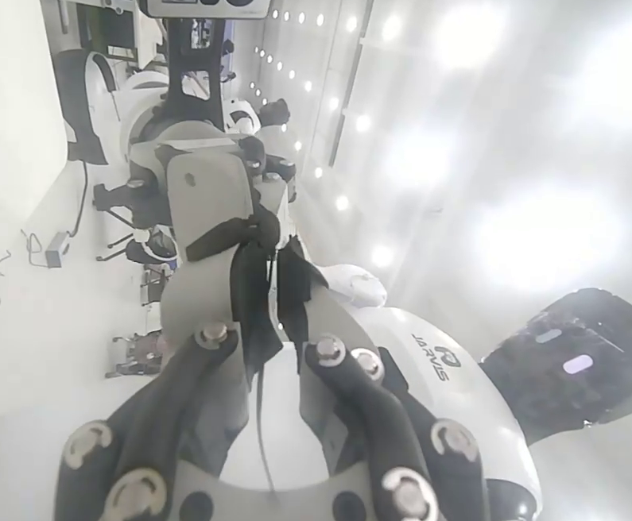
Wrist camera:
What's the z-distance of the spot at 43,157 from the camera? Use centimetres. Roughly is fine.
54 centimetres
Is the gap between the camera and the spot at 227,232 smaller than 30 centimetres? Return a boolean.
true
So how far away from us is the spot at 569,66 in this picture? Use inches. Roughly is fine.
166 inches
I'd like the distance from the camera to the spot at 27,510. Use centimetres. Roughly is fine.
32 centimetres
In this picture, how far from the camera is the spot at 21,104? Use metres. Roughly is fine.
0.46 metres
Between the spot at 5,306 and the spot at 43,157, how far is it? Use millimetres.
1683 millimetres
